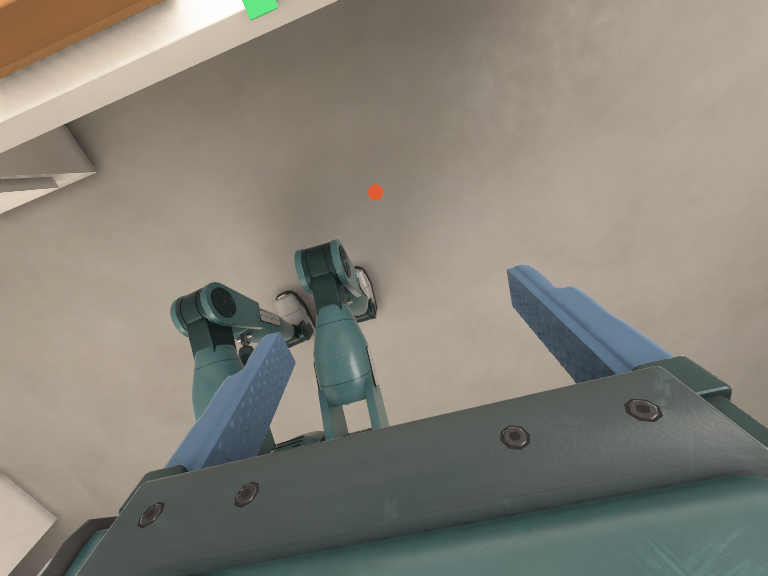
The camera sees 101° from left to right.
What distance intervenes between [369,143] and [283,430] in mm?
1215

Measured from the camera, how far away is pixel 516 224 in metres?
1.072

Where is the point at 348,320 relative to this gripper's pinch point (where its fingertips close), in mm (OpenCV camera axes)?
(-75, 49, 469)

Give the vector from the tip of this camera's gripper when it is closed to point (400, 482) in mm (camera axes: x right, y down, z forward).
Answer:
(-2, 18, -100)

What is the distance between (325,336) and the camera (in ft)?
1.976

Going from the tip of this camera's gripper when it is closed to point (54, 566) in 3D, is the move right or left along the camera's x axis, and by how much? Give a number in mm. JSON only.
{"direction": "left", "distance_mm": 247}

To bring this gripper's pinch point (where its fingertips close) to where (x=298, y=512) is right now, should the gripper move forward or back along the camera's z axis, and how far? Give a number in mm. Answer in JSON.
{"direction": "back", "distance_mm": 99}

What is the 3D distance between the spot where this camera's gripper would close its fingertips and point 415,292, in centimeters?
100.8

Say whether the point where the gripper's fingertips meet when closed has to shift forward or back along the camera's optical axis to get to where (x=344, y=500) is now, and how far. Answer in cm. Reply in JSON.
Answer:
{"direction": "back", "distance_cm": 9.9}

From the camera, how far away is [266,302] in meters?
1.147

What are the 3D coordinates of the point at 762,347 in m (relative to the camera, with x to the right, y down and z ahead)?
(1.573, 0.247, 1.305)

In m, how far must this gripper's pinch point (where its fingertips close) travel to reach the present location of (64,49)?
0.400

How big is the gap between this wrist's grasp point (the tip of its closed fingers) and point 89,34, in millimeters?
376

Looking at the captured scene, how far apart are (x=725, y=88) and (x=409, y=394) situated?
1.445 metres

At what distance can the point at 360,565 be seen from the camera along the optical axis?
43 millimetres

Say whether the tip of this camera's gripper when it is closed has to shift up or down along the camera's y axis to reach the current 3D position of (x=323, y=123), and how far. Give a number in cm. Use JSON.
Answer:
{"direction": "up", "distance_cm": 50.5}

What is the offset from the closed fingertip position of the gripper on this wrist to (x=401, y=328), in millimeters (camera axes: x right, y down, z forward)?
(62, 141, 1056)

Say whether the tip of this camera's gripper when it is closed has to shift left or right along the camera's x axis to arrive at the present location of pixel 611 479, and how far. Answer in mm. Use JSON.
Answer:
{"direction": "right", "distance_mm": 27}

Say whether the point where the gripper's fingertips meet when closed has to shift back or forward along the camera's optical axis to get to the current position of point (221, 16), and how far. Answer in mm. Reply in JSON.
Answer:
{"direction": "forward", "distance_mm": 129}

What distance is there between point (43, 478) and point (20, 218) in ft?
4.064
